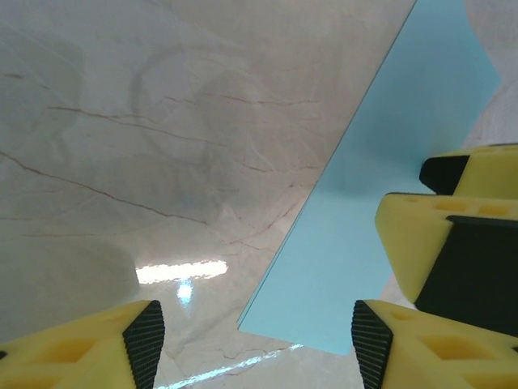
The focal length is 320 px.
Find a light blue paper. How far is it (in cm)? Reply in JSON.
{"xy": [435, 81], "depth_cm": 16.8}
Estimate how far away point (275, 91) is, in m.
0.111
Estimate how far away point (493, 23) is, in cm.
18.7
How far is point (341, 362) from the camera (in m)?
0.190
